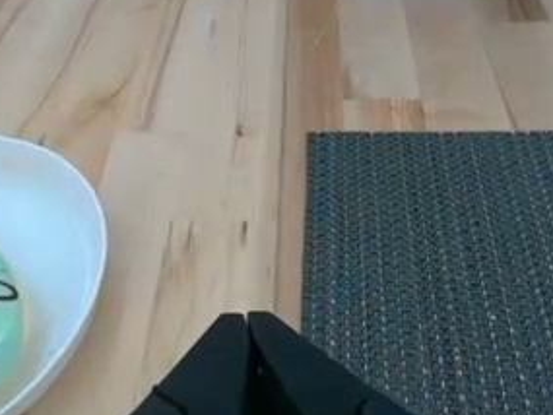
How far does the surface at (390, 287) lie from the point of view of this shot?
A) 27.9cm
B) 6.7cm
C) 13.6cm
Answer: A) 27.9cm
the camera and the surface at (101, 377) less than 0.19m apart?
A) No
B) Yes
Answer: A) No
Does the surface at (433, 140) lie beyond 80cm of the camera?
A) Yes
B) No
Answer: B) No
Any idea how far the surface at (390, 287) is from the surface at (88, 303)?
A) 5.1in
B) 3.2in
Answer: A) 5.1in
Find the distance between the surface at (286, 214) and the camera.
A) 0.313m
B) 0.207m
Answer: A) 0.313m
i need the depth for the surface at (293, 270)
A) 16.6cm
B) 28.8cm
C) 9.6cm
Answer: B) 28.8cm
